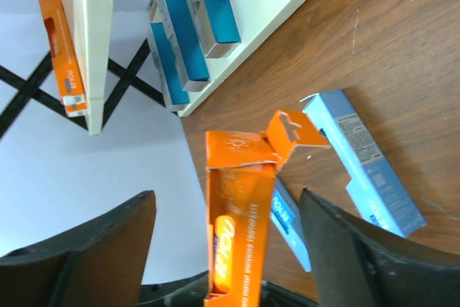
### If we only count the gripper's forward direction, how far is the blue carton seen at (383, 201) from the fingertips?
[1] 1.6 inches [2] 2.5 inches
2

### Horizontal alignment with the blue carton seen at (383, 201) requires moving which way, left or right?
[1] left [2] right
2

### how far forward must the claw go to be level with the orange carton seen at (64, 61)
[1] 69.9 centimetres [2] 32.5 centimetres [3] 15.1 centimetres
2

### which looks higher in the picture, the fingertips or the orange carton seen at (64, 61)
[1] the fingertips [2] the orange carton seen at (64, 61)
2

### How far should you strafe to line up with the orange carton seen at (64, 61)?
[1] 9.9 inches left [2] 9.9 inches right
1

